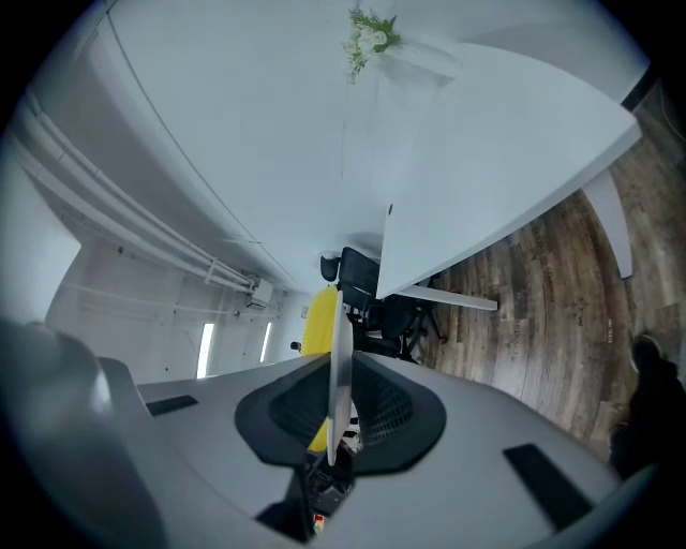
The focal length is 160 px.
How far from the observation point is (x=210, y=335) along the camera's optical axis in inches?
81.54

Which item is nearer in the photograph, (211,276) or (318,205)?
(318,205)

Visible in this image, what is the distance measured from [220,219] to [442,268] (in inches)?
84.65

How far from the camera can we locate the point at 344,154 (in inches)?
28.32

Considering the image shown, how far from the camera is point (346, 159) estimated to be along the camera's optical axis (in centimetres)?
74.2

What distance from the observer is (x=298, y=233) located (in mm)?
1622

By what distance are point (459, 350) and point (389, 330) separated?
60.4 cm

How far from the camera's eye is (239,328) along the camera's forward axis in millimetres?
3957

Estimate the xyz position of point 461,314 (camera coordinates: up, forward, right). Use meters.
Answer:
(-0.330, 1.118, 0.913)

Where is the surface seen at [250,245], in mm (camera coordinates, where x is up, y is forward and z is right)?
(418, 2183, -1423)

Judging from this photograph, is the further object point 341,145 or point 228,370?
point 228,370

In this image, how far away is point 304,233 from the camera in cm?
160.9

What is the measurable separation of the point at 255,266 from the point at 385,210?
10.712ft

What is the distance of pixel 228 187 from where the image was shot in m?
1.033

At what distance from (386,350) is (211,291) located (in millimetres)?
3563

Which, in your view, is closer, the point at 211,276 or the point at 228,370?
the point at 211,276

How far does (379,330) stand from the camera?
153.5 centimetres
